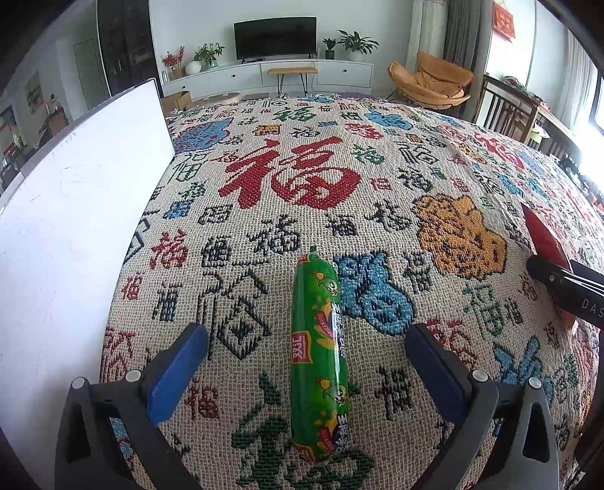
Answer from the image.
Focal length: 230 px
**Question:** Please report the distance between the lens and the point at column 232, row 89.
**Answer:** 1935 mm.

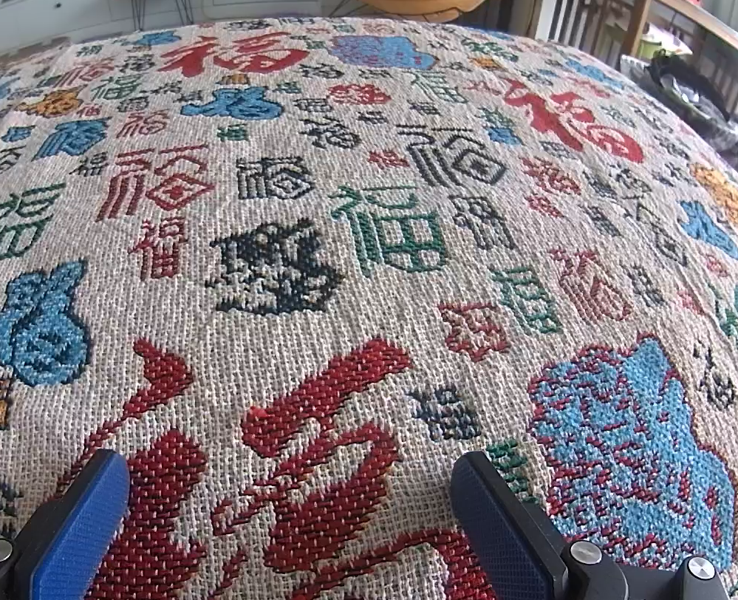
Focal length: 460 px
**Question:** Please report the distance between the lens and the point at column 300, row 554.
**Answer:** 98 mm.

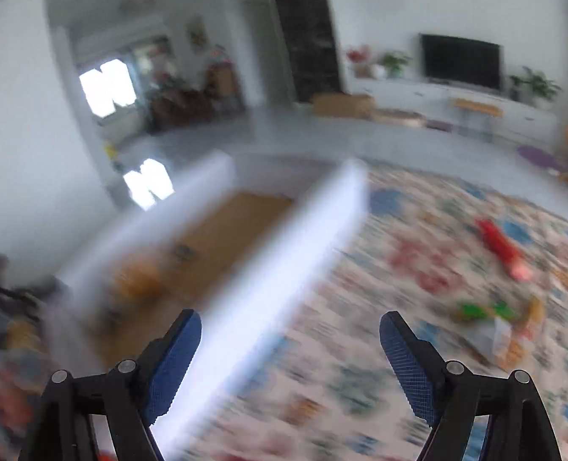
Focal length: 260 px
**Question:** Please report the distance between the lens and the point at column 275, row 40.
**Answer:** 3218 mm.

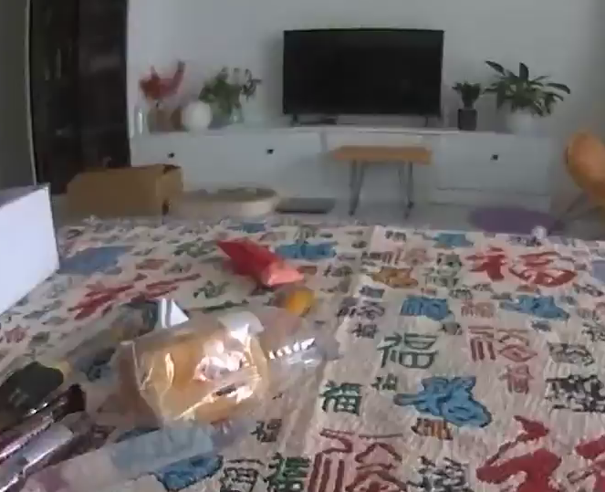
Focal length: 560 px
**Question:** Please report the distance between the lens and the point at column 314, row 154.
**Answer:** 2991 mm.

